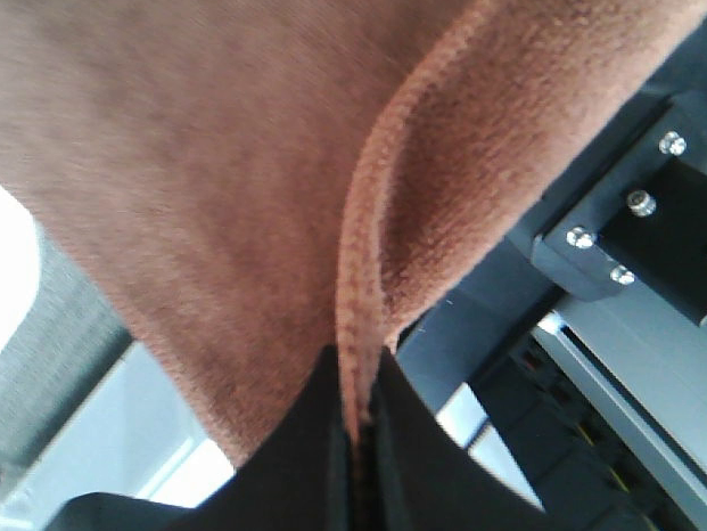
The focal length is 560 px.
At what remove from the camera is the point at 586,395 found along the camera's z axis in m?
0.346

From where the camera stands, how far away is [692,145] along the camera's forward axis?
23.5 centimetres

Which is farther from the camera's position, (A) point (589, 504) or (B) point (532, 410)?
(B) point (532, 410)

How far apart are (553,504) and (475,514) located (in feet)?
0.997

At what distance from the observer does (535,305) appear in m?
0.367

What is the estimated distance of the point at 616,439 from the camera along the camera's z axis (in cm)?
32.4

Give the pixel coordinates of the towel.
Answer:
(219, 161)

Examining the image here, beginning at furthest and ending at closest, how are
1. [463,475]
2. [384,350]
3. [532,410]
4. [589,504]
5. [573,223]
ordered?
[532,410] > [589,504] > [573,223] > [384,350] > [463,475]

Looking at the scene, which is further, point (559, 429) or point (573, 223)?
point (559, 429)

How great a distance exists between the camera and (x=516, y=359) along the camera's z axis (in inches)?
14.76

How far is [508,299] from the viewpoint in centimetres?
36.0

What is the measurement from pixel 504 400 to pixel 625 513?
0.308 ft

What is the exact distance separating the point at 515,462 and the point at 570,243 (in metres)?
0.171

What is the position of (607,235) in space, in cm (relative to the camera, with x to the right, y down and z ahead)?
(11.0, -1.3, 24.5)

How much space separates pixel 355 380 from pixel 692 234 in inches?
7.07

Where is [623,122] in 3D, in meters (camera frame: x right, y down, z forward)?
(0.116, -0.062, 0.242)

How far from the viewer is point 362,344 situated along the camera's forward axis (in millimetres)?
104

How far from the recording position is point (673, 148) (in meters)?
0.233
